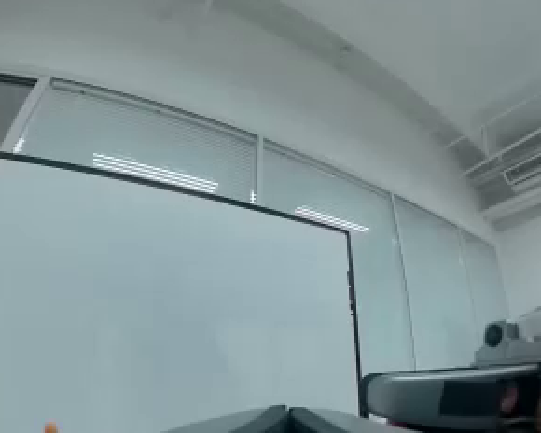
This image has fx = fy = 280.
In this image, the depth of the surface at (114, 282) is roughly 66cm.
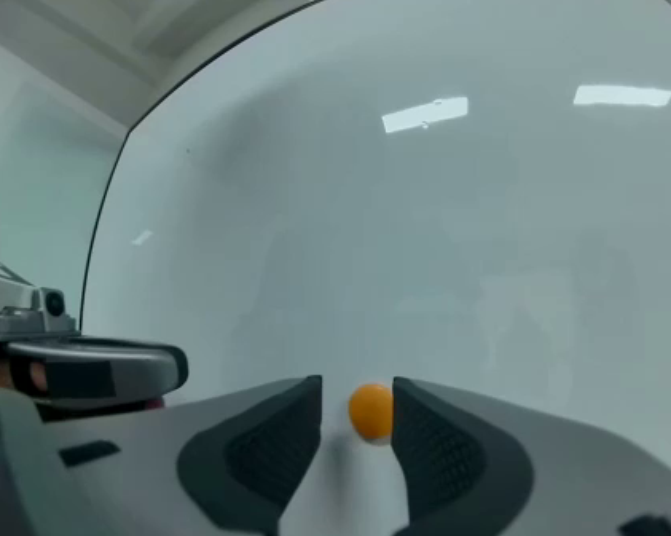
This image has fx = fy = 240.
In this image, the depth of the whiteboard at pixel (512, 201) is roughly 12cm.
